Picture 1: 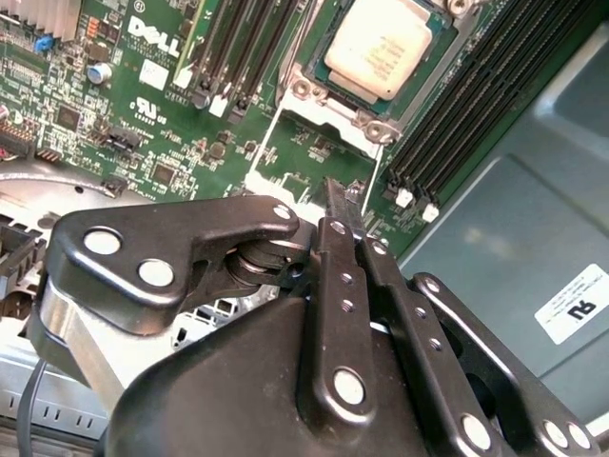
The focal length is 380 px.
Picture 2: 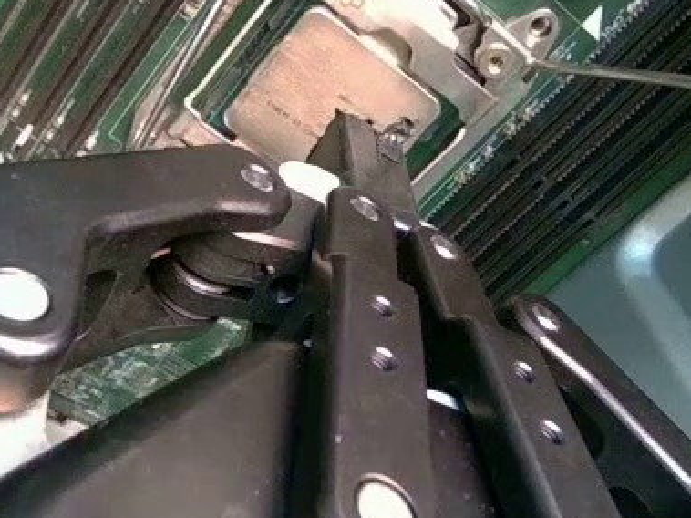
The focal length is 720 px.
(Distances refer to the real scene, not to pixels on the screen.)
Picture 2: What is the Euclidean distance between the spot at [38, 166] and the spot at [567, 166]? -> 5.8 inches
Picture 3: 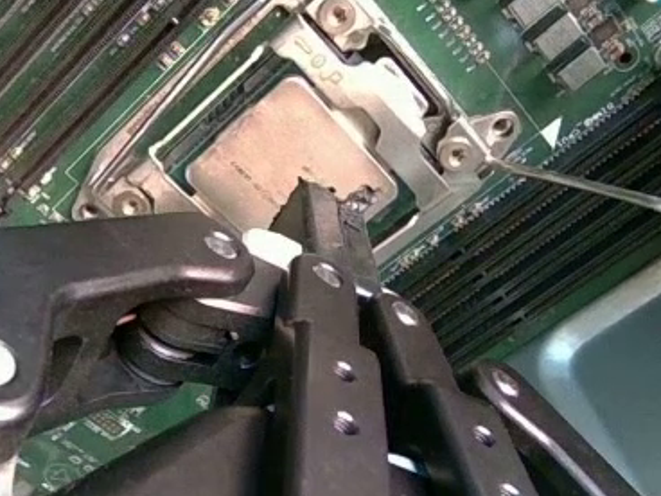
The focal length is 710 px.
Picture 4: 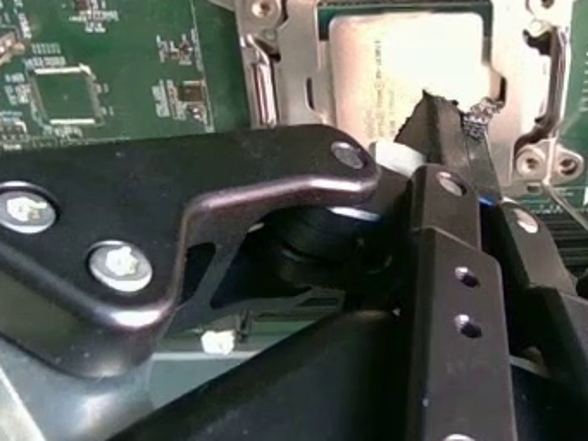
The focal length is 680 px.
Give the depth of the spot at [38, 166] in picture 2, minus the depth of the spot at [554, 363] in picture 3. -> -5.0 inches
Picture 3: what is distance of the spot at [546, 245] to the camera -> 8.0 inches
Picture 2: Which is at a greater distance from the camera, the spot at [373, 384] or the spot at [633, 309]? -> The spot at [633, 309]
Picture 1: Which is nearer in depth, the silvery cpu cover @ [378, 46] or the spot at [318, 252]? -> The spot at [318, 252]
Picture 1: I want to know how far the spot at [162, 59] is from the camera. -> 7.6 inches
